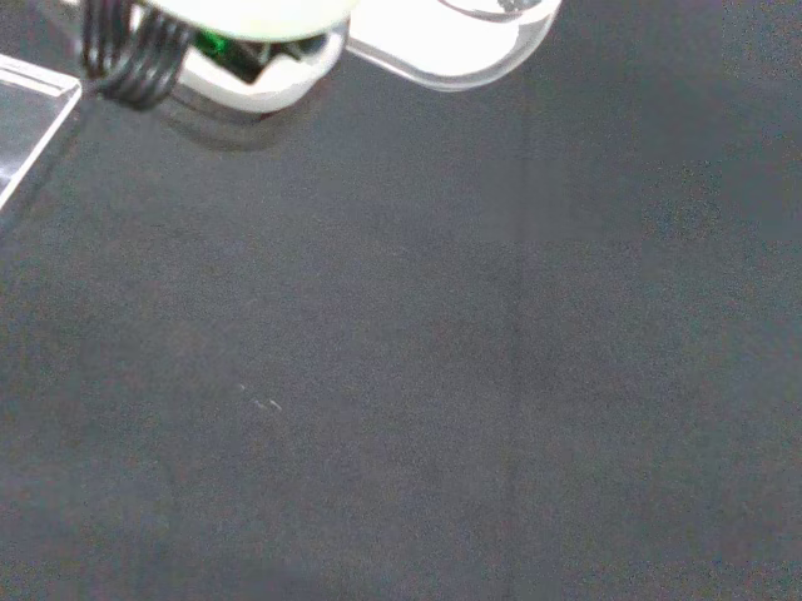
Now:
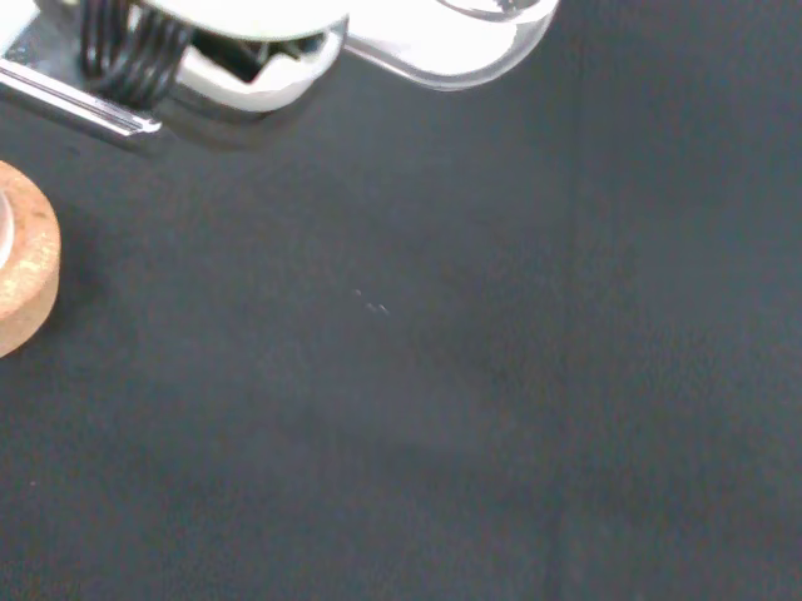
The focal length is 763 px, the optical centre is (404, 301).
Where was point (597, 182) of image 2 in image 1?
[549, 223]
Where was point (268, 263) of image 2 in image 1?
[122, 372]
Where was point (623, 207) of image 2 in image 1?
[583, 248]
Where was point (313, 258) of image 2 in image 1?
[183, 358]
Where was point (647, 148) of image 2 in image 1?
[609, 177]
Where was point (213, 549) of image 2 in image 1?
out of view
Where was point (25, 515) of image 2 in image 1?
out of view
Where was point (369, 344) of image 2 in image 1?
[252, 460]
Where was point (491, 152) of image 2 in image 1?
[417, 203]
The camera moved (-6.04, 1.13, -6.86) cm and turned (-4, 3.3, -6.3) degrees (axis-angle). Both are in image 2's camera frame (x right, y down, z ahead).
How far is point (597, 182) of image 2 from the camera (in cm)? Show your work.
Match in image 1: (549, 223)
Lens distortion: small
Corrected for the turn = (549, 223) rotated by (4, -3.3, 6.3) degrees = (516, 184)
Shift in x = 516 - 597 = -81 px
Pixels from centre = 516 - 404 = 112 px
Depth = (focal length * move right - pixels from centre * move ahead) / shift = (763 * (-6.04) - 112 * (-6.86)) / (-81) = (-4608.52 - (-768.32)) / (-81) = -3840.2 / (-81) = 47.4 cm
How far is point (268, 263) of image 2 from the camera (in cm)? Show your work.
Match in image 1: (122, 372)
Lens distortion: small
Corrected for the turn = (122, 372) rotated by (4, -3.3, 6.3) degrees = (68, 285)
Shift in x = 68 - 268 = -200 px
Pixels from centre = 68 - 404 = -336 px
Depth = (focal length * move right - pixels from centre * move ahead) / shift = (763 * (-6.04) - (-336) * (-6.86)) / (-200) = (-4608.52 - 2304.96) / (-200) = -6913.48 / (-200) = 34.6 cm
